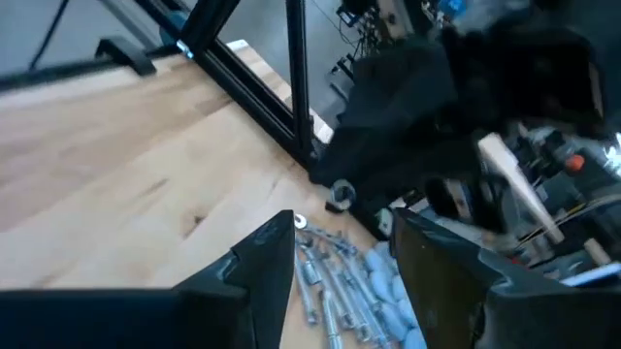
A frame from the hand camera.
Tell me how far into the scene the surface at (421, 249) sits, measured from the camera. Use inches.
3.3 inches
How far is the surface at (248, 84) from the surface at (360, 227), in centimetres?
28.5 centimetres
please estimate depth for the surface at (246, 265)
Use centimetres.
6.8 centimetres
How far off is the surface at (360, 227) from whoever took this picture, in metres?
0.505 metres
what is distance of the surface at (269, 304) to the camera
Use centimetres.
7.8 centimetres
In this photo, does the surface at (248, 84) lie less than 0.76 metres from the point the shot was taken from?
Yes
